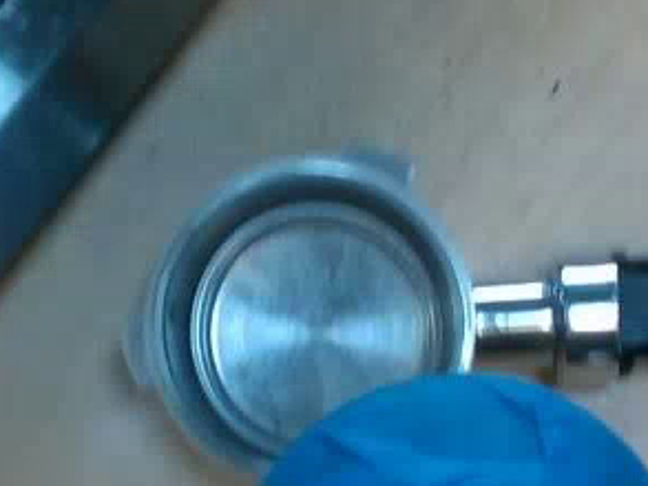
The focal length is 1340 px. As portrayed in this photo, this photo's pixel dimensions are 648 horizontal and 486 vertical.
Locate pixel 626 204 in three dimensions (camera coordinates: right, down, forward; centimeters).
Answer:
(6.6, -0.9, 29.1)

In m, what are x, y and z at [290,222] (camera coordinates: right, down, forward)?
(-0.006, -0.004, 0.259)

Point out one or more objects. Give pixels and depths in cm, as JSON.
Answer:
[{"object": "empty holder", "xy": [556, 317], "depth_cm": 26.1}, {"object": "bench", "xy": [633, 16], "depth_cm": 30.3}, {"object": "blue tamper", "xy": [456, 482], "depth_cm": 12.9}]

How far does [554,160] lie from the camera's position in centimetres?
29.4

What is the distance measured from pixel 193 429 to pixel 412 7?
0.373 ft

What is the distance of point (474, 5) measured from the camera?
30.3cm

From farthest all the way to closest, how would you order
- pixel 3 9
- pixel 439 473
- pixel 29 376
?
pixel 29 376
pixel 3 9
pixel 439 473

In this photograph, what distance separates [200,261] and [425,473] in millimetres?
130

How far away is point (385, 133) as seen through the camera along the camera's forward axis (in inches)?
11.61

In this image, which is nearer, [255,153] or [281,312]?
[281,312]

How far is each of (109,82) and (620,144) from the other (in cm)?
11.0

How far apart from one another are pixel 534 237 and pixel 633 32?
5.3cm

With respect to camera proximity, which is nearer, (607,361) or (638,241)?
(607,361)

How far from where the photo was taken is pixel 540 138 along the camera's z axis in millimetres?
295

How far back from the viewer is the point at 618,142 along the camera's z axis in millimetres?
295

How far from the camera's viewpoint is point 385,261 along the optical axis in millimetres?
257

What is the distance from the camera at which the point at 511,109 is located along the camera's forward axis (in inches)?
11.68

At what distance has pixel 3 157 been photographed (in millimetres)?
245
